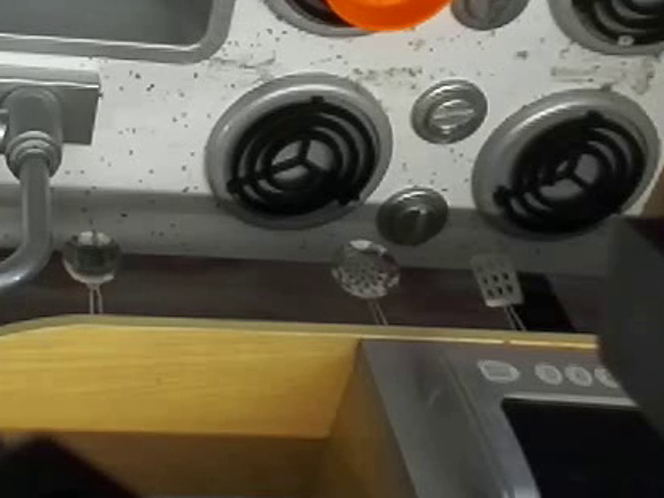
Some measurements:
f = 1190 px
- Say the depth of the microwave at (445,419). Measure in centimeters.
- The camera is separated from the microwave at (445,419) by 71.4 centimeters.
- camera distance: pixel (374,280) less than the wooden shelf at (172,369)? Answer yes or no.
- No.
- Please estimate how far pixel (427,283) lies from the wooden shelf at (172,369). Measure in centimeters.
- The actual distance between pixel (427,283) and the wooden shelf at (172,369) is close to 24.7 centimeters.
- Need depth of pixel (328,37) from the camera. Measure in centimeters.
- The distance from the camera to pixel (328,37) is 83.2 centimeters.
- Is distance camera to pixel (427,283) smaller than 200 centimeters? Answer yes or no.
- Yes.
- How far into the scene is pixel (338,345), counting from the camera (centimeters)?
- The range from the camera to pixel (338,345) is 78.3 centimeters.
